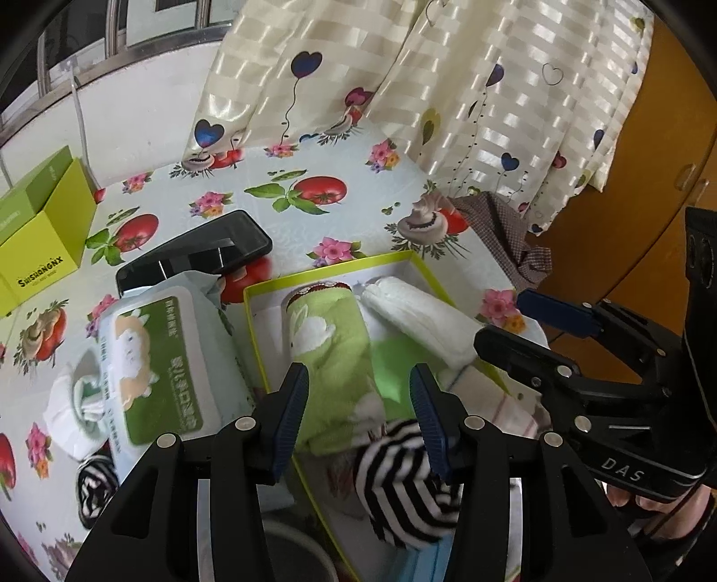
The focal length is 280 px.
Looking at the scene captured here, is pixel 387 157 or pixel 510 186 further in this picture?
pixel 510 186

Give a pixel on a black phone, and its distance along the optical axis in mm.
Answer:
[202,255], 233 mm

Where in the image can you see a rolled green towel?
(332,340)

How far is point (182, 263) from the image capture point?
22.3cm

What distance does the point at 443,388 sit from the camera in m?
0.165

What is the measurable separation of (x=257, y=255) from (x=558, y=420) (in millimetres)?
258

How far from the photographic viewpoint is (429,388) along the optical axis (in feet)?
0.321

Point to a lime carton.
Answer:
[36, 242]

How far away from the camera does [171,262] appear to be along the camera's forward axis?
0.729 ft

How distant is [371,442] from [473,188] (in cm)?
68.6

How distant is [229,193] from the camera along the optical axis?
0.308 meters

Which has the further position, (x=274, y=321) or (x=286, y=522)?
(x=274, y=321)

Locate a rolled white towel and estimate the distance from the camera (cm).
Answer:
[421, 314], 19.0 cm

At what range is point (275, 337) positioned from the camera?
0.676 ft

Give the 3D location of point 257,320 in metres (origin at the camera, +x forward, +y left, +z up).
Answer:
(0.210, 0.079, -0.016)

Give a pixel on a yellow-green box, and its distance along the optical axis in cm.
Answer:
(332, 274), 22.2 cm

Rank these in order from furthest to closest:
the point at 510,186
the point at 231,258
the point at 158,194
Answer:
the point at 510,186 → the point at 158,194 → the point at 231,258

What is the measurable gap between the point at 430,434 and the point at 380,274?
176 millimetres

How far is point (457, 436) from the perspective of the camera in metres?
0.071

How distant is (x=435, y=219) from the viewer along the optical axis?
0.296m

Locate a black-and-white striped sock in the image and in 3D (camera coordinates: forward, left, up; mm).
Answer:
(403, 484), at (117, -24, -94)

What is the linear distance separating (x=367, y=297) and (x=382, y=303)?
0.018 metres

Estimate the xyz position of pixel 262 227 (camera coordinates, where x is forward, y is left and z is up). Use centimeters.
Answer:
(28.0, 10.2, 7.9)
